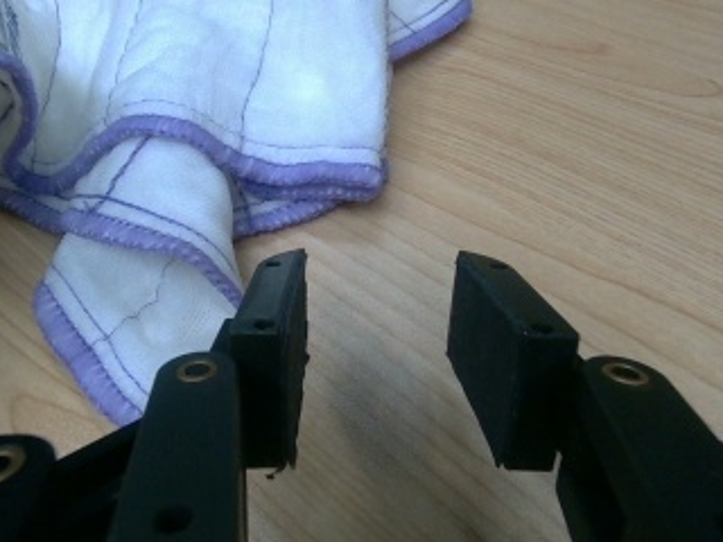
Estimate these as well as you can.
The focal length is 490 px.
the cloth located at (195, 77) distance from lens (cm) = 14.1
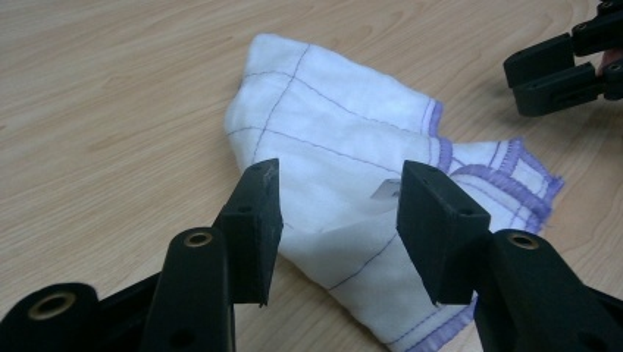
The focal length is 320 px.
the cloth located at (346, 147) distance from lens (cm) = 16.5
